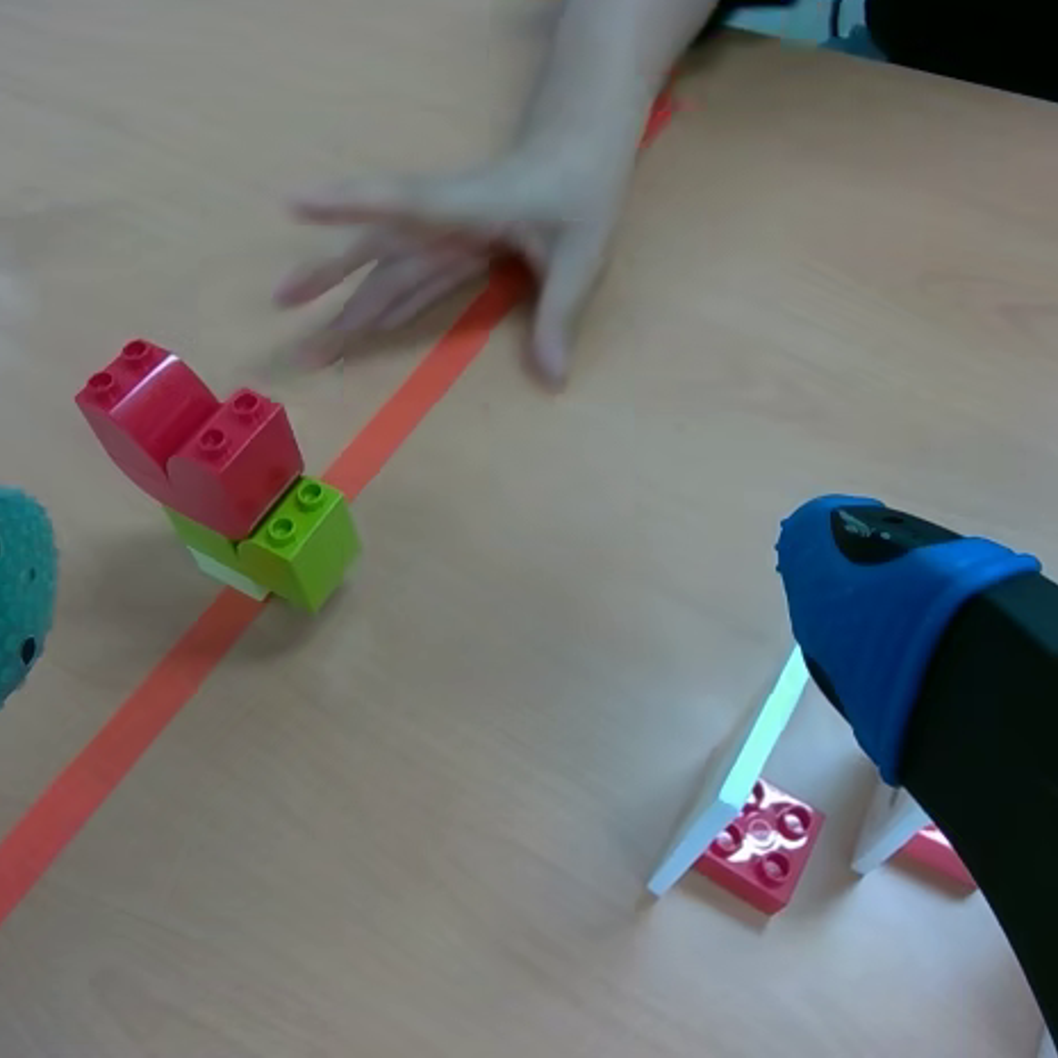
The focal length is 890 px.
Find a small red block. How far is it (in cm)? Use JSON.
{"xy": [754, 858], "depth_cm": 28.1}
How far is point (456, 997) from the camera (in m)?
0.279
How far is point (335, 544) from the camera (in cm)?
32.2
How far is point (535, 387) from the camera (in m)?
0.414
